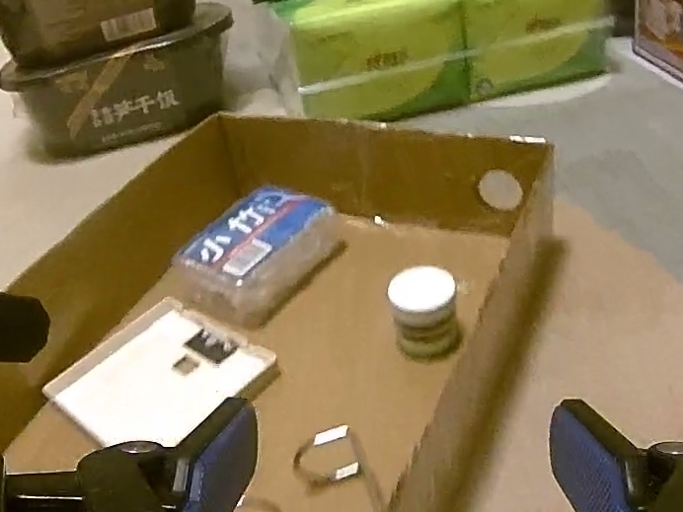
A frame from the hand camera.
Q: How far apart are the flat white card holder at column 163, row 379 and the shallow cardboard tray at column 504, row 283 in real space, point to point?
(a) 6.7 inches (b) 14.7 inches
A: a
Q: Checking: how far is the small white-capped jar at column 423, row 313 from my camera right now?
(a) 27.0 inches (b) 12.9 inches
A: b
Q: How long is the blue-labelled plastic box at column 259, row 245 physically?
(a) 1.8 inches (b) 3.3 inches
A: b
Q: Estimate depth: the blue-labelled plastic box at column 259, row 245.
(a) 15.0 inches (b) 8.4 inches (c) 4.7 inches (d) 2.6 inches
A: a
